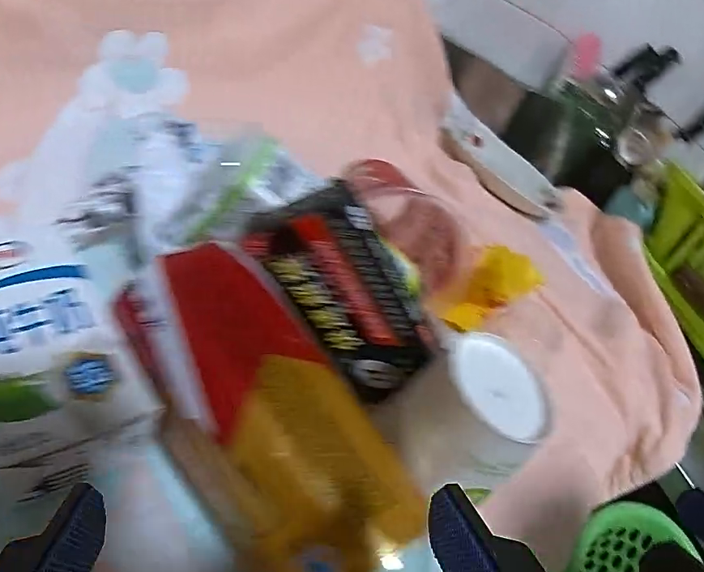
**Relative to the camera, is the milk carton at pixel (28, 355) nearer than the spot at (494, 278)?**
yep

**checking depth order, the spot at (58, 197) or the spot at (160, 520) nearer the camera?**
spot at (160, 520)

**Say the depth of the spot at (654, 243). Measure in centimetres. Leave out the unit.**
55.6

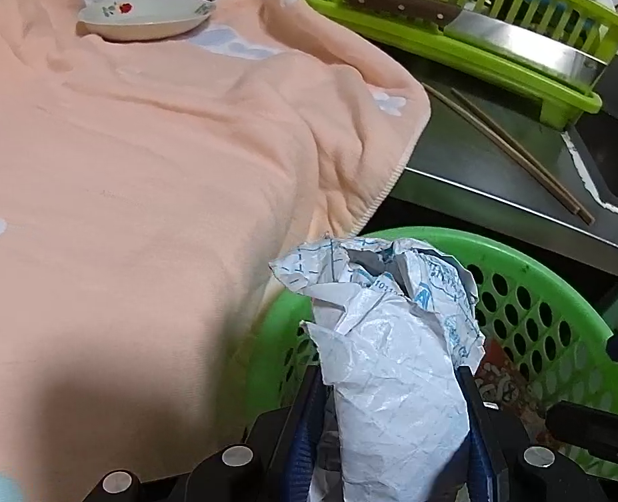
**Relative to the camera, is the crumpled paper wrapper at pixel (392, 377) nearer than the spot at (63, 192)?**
yep

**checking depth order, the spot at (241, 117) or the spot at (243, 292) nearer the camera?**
spot at (243, 292)

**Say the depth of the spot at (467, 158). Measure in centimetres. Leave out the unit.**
32.8

